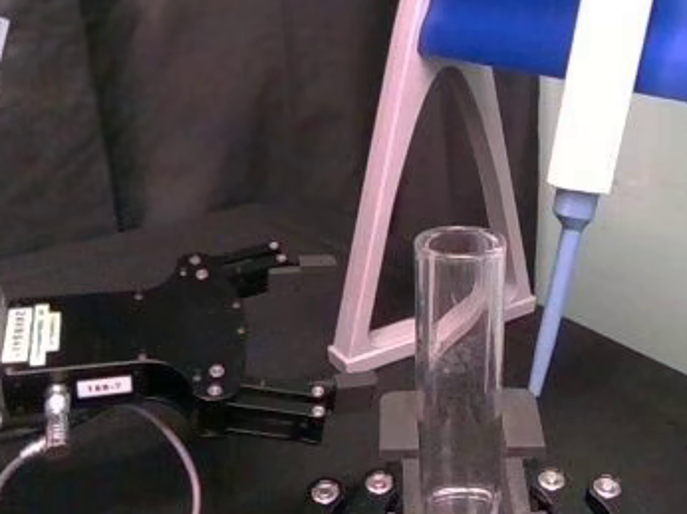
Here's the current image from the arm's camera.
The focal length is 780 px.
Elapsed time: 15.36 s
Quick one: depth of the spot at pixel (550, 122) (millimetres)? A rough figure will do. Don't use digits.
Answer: nine hundred twenty-five millimetres
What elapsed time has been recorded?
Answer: 15.36 s.
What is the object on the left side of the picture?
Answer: It is a black robotic gripper with two open jaws.
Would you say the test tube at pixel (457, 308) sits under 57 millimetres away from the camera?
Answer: no
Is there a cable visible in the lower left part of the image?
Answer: Yes, there is.
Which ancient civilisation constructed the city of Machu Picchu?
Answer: The Inca civilisation.
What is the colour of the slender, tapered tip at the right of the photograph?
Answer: Light blue.
